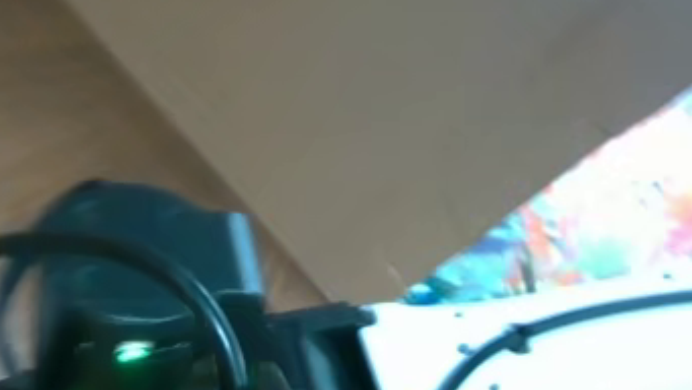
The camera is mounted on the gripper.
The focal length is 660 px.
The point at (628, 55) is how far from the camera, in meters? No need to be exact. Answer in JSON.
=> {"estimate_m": 0.85}
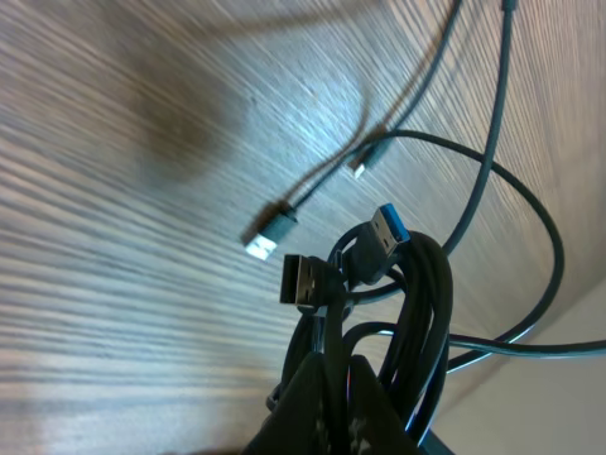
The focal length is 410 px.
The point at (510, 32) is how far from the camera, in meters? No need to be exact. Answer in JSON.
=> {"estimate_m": 0.20}
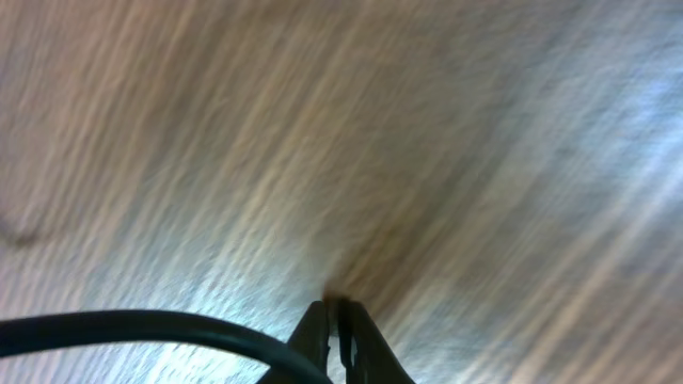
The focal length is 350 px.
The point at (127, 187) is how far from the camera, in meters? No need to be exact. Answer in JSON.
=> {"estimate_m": 0.10}
